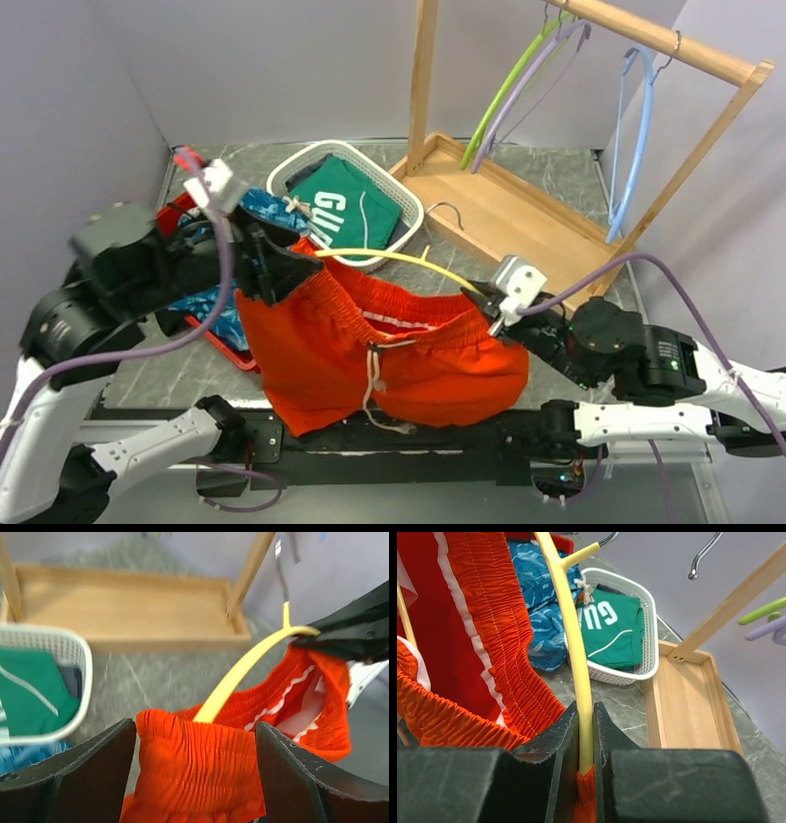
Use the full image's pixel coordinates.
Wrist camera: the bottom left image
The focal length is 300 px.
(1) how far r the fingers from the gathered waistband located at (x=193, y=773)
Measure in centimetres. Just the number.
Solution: 2.5
